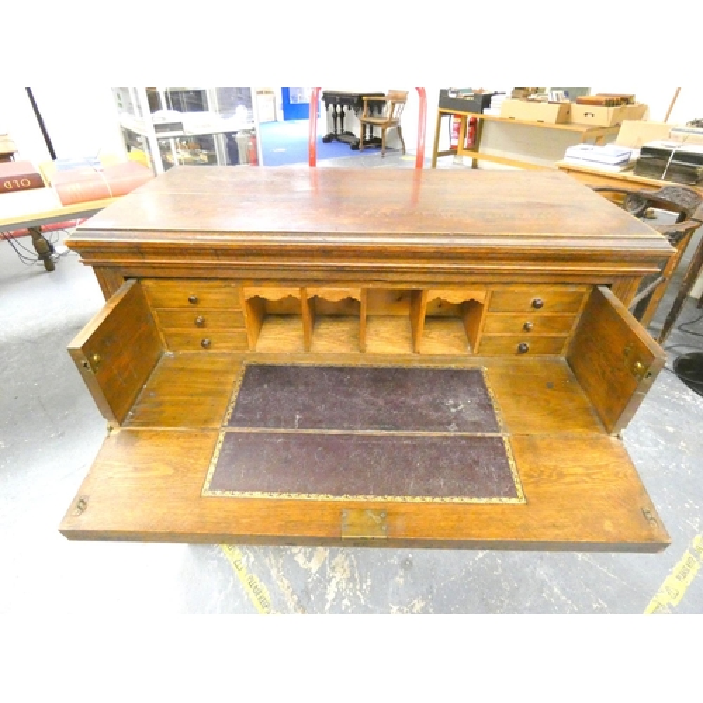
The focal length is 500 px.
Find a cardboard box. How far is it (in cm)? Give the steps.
Position in the image: (605, 114)
Edges: (571, 115), (646, 111)
Span in the image = sqrt((646 - 571)^2 + (115 - 111)^2) = 75 px
Actual span: about 41.4 cm
Distance = focal length * actual span / span in the image = 500 * 41.4 / 75 = 276.0 cm
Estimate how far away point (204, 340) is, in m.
1.062
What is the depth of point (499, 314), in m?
1.005
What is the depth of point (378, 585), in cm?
126.0
